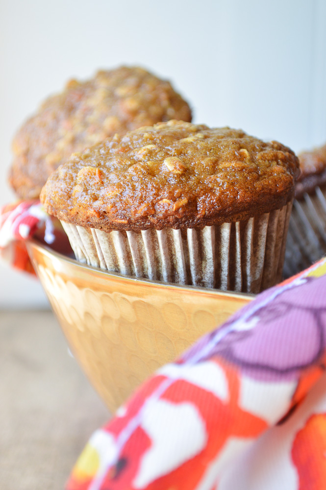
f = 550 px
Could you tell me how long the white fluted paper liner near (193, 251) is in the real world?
6.4 centimeters.
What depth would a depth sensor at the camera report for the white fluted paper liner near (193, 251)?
16.1 centimeters.
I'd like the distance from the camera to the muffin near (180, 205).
14.8 centimeters.
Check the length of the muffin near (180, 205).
7.3 centimeters.
